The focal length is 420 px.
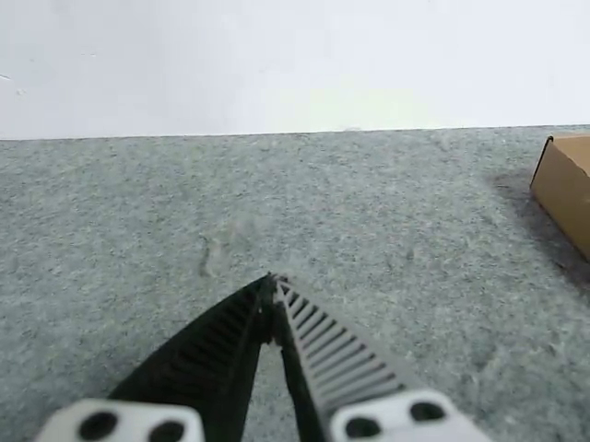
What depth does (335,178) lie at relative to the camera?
1.246ft

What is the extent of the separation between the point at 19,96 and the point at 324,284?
0.397 metres

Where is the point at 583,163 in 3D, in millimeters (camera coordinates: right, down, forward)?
(226, -48, 328)

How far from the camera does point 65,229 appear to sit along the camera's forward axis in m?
0.341

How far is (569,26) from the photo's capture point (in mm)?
383

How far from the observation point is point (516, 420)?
0.652 feet

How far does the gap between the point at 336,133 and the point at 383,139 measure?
0.051m

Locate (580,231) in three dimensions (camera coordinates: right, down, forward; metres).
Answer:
(0.195, 0.005, 0.285)

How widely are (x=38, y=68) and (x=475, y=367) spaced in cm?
47.4

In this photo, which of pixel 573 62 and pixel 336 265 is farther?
pixel 573 62

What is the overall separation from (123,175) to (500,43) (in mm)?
382

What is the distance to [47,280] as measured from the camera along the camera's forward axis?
0.295 m

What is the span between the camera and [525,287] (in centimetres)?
26.4

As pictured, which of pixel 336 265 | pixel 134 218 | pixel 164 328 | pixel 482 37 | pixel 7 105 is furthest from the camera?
pixel 7 105

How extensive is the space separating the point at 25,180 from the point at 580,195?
475 mm

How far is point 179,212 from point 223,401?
28.8cm

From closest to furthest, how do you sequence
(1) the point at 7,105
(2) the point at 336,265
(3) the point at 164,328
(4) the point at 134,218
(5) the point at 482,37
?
(3) the point at 164,328, (2) the point at 336,265, (4) the point at 134,218, (5) the point at 482,37, (1) the point at 7,105

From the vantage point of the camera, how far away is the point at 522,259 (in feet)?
0.933

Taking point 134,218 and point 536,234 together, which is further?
point 134,218

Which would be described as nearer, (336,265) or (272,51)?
(336,265)

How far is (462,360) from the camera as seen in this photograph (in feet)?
0.739

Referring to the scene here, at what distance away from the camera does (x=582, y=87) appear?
0.418 meters

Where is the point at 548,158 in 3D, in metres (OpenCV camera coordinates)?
(0.192, -0.049, 0.316)
